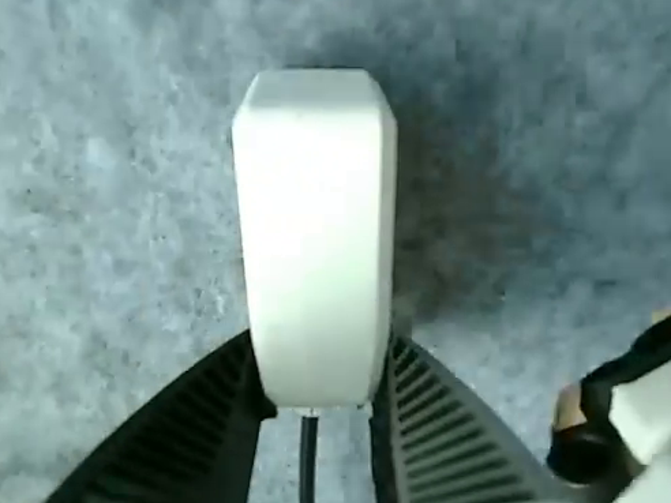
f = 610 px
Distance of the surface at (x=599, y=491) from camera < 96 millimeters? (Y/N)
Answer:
N
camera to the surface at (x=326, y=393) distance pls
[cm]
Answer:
11.0 centimeters
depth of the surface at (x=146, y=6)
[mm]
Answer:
104 millimeters
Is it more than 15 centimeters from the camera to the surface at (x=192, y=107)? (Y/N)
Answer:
N
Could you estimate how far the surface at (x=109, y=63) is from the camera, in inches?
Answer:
4.3 inches
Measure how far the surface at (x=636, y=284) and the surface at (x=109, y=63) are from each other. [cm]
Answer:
11.1 centimeters
